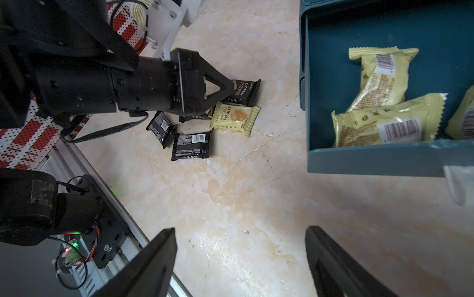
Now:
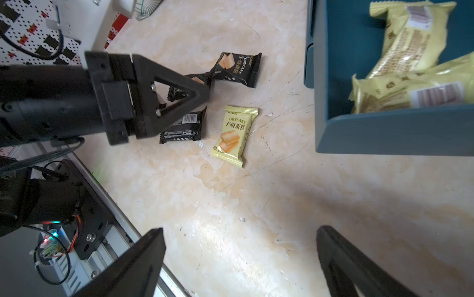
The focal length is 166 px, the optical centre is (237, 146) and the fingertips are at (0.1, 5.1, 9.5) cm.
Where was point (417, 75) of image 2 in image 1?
[385, 111]
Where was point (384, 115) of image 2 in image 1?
[355, 149]
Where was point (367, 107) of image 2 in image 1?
[346, 136]
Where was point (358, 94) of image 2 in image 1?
[337, 127]
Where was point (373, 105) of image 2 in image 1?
[351, 135]
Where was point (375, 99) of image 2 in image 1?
[353, 129]
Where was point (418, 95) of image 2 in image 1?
[385, 128]
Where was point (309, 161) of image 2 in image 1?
[306, 177]
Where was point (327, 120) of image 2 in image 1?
[308, 152]
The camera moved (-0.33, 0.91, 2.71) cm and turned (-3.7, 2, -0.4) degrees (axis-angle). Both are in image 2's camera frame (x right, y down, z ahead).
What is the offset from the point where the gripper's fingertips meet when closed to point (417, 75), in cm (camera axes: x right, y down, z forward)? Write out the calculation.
In image 1: (385, 111)
Lens distortion: small
Corrected for the turn = (385, 111) rotated by (3.7, -2, 0.4) degrees = (377, 102)
Shift in x = 377 − 417 = -40 px
Pixels from centre = 377 − 237 = 140 px
Depth = (focal length × move right − pixels from centre × move ahead) ÷ shift = (166 × (-0.33) − 140 × 2.71) ÷ (-40) = (-54.78 − 379.4) ÷ (-40) = -434.18 ÷ (-40) = 10.9 cm
Right of the camera ≈ 11.8 cm
Down from the camera ≈ -4.3 cm
From the fingertips = (right, down, depth) − fingertips = (11.8, -4.3, 10.9) − (0.1, 5.1, 9.5) = (11.7, -9.4, 1.4) cm
If I closed now, would that point be between the fingertips? no
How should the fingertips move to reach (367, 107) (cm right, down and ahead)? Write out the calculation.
In image 1: (346, 136)
Lens distortion: small
Corrected for the turn = (346, 136) rotated by (3.7, -2, 0.4) degrees = (339, 126)
Shift in x = 339 − 367 = -28 px
Pixels from centre = 339 − 237 = 102 px
Depth = (focal length × move right − pixels from centre × move ahead) ÷ shift = (166 × (-0.33) − 102 × 2.71) ÷ (-28) = (-54.78 − 276.42) ÷ (-28) = -331.2 ÷ (-28) = 11.8 cm
Right of the camera ≈ 9.2 cm
Down from the camera ≈ -2.6 cm
From the fingertips = (right, down, depth) − fingertips = (9.2, -2.6, 11.8) − (0.1, 5.1, 9.5) = (9.1, -7.7, 2.3) cm
If I closed now, would that point be between the fingertips? no
